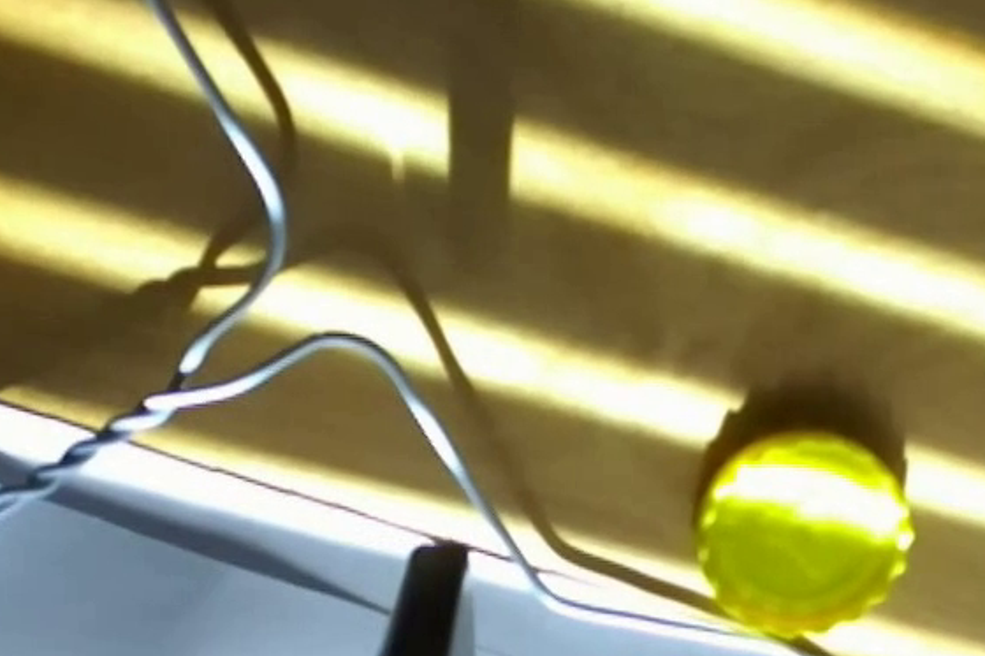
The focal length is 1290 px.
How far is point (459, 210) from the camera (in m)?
0.175
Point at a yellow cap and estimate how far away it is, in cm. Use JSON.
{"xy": [806, 512], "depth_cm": 18.7}
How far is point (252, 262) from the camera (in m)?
0.176
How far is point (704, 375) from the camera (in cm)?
18.6
